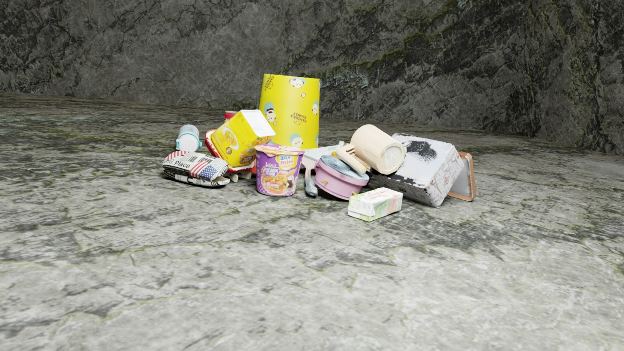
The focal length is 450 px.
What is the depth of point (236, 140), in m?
0.968
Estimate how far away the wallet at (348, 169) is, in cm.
111.8
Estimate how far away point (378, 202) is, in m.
0.863
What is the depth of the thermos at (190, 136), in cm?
138.4
